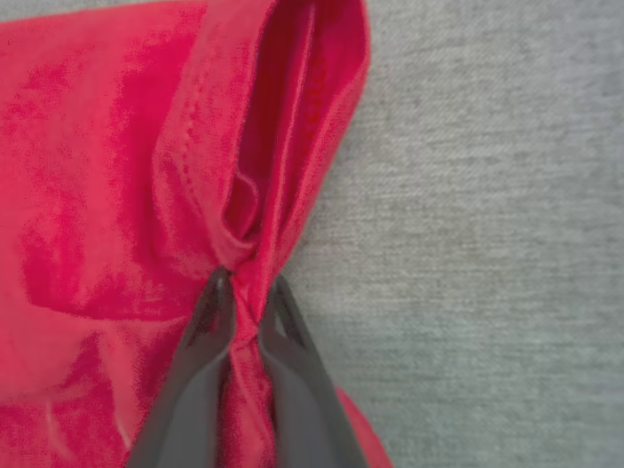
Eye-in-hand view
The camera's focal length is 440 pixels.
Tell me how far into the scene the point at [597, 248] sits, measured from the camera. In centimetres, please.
9.1 centimetres
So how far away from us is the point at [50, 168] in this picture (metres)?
0.098 metres
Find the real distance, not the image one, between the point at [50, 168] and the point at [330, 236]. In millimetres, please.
70 millimetres
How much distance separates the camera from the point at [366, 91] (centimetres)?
9.6 centimetres
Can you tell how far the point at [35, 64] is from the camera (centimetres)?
10.0 centimetres
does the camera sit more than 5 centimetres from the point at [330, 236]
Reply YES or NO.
YES
